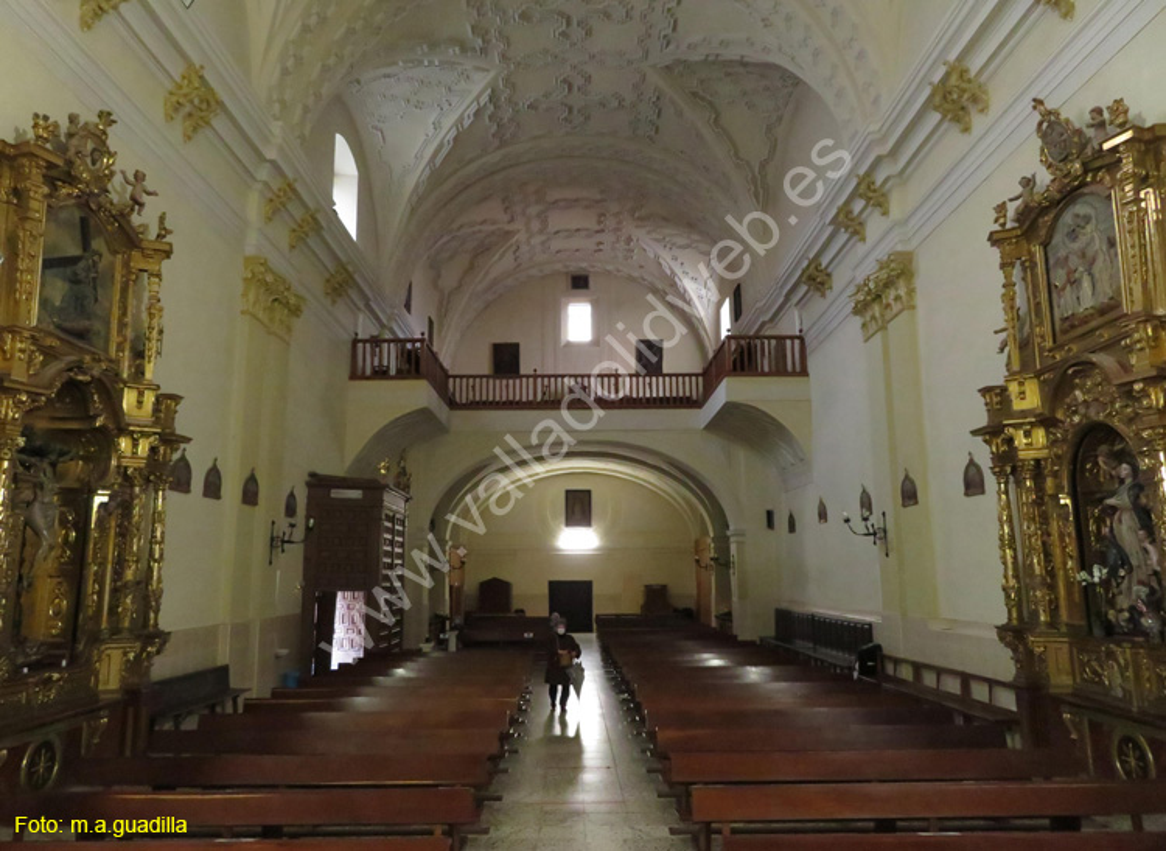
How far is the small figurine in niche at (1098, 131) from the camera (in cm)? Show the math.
Edges: (1089, 110), (1100, 148)
True size ~ 26.7 cm
Apparent size = sqrt((1100 - 1089)**2 + (148 - 110)**2) = 40 px
Focal length ~ 830 px
Depth = focal length * true size / apparent size = 830 * 26.7 / 40 = 554.0 cm
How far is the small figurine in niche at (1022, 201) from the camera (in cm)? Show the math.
Edges: (1036, 174), (1010, 221)
True size ~ 41.3 cm
Apparent size = sqrt((1036 - 1010)**2 + (221 - 174)**2) = 54 px
Depth = focal length * true size / apparent size = 830 * 41.3 / 54 = 634.8 cm
